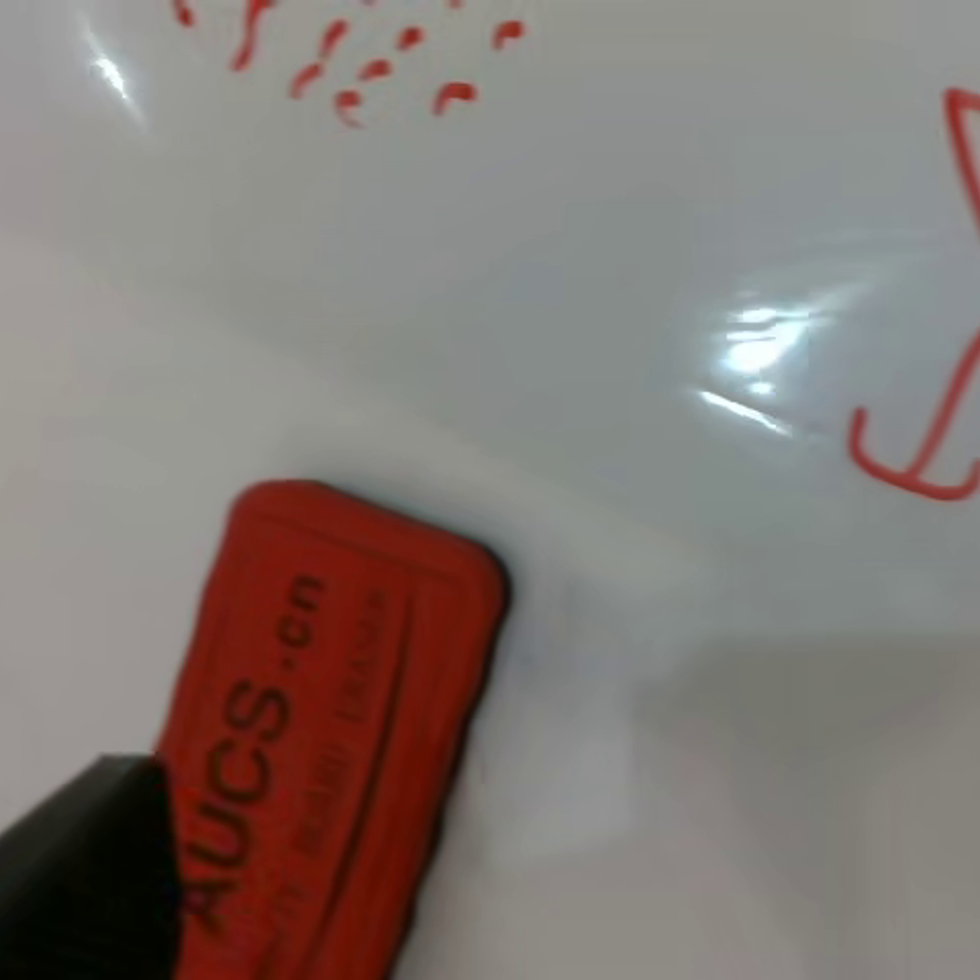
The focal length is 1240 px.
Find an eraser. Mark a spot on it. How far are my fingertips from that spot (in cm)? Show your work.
Where the fingertips would meet: pixel (577, 802), depth ≈ 12.0 cm
Eraser: pixel (313, 746), depth ≈ 25.4 cm
Ahead = object depth - fingertip depth = 25.4 - 12.0 = 13.4 cm
Right of the fingertips ≈ -5.1 cm
Down from the fingertips ≈ 2.2 cm
Straight-line distance = √(ahead² + right² + down²) = √(13.4² + (-5.1)² + 2.2²) = 14.5 cm
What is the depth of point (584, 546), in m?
0.27
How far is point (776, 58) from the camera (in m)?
0.27
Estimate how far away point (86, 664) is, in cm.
28.6
